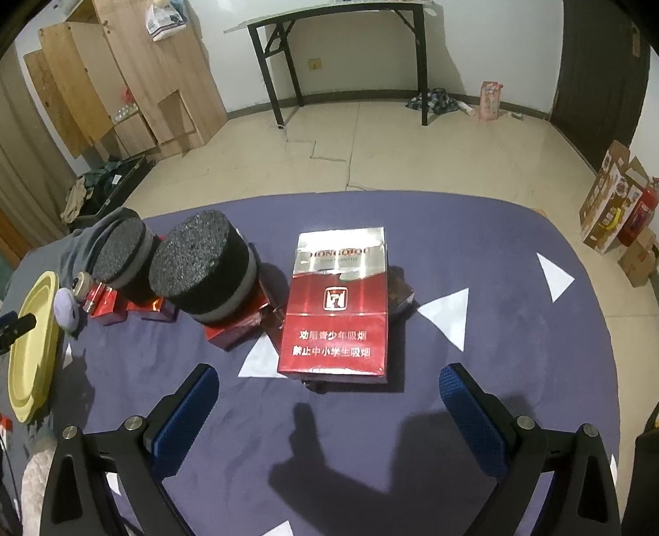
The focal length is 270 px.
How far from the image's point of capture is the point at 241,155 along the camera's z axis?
1.380m

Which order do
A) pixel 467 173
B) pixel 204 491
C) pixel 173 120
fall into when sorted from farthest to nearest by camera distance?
1. pixel 173 120
2. pixel 467 173
3. pixel 204 491

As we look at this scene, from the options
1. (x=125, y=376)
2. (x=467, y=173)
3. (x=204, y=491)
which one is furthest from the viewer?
(x=467, y=173)

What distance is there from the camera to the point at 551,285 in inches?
6.11

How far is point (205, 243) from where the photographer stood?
0.151m

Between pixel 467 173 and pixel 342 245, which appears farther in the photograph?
pixel 467 173

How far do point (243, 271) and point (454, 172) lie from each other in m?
1.139

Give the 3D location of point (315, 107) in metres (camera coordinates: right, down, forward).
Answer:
(-0.086, -1.051, 1.554)

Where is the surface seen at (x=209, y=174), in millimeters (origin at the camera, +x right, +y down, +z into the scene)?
(-660, -530, 1344)

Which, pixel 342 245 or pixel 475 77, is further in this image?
pixel 475 77

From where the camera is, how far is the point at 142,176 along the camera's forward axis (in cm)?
151.2

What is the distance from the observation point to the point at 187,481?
0.428ft

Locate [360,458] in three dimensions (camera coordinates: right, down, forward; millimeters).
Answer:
(19, 110, 129)

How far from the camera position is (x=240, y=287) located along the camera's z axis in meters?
0.163

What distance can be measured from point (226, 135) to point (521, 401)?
193.3cm

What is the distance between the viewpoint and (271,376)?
16.9 centimetres

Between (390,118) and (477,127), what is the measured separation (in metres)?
0.502

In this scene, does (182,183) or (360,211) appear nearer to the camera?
(360,211)

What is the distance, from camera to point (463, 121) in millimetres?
1248

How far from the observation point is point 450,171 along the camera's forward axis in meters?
1.044

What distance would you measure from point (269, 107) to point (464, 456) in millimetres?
2049

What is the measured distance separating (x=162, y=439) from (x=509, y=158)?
1490mm

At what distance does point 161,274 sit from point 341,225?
0.468 ft
